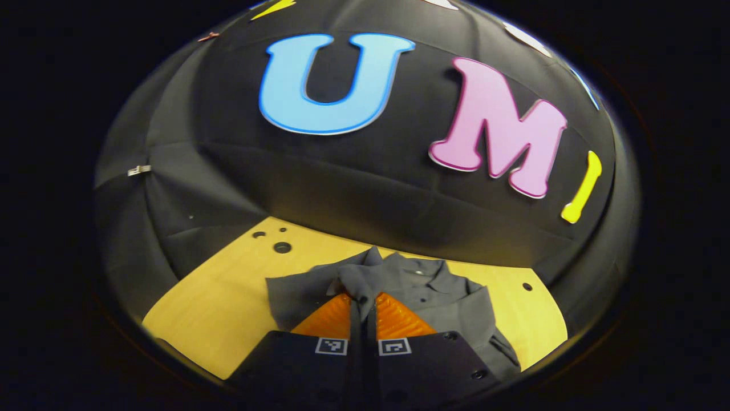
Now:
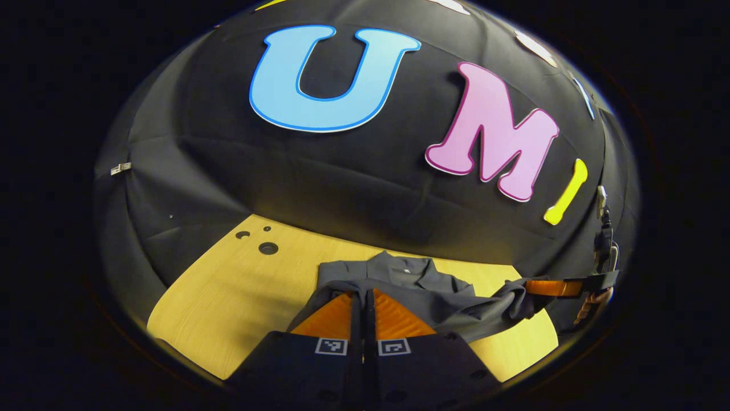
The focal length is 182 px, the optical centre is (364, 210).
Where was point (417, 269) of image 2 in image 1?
[429, 270]
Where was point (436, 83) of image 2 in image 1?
[434, 80]
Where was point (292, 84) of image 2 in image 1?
[297, 90]
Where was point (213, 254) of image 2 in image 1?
[227, 251]
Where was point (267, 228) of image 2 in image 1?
[282, 229]
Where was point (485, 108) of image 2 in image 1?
[486, 102]
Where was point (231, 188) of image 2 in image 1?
[248, 190]
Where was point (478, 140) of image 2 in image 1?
[483, 135]
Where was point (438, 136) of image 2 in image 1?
[441, 132]
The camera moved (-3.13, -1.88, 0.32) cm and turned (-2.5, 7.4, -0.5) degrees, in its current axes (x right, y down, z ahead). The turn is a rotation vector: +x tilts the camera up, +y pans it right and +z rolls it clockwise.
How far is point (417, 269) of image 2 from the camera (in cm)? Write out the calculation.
Same point in image 1: (429, 270)
Lens distortion: too large to triangulate
Depth by eye ~ 48.4 cm
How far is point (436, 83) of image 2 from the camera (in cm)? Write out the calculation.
Same point in image 1: (434, 80)
Lens distortion: too large to triangulate
Depth by eye ~ 23.9 cm
